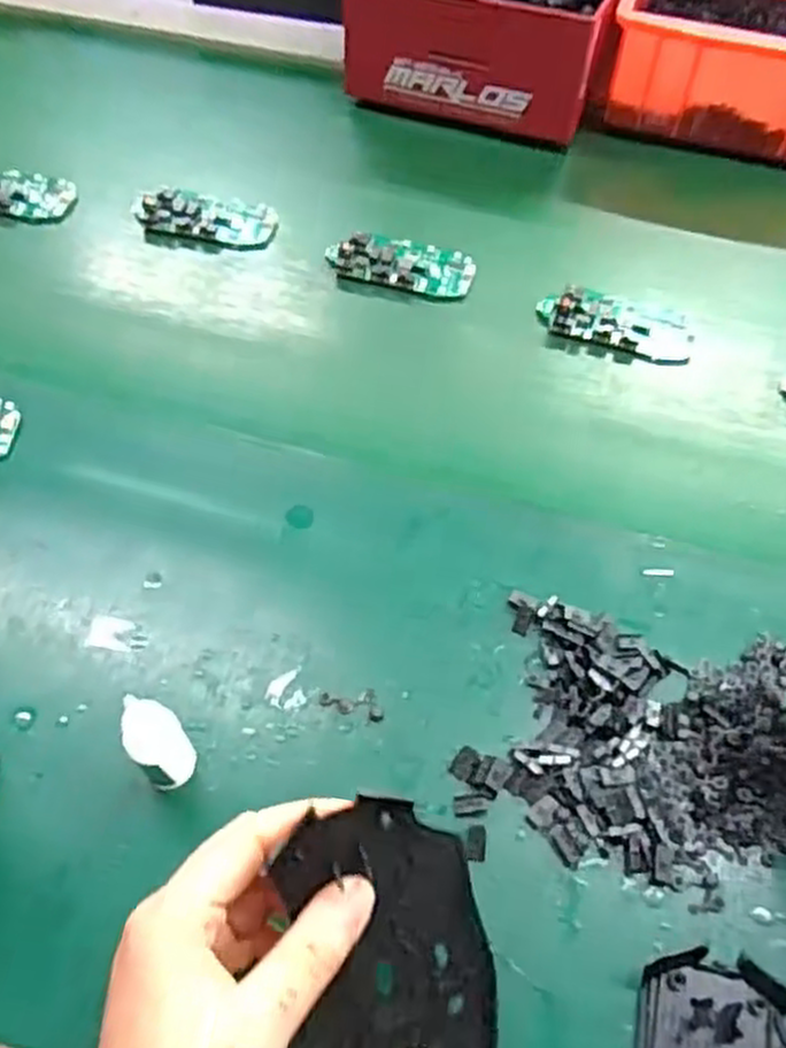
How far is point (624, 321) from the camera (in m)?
0.53
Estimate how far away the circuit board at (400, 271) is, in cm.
55.9
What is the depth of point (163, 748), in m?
0.34
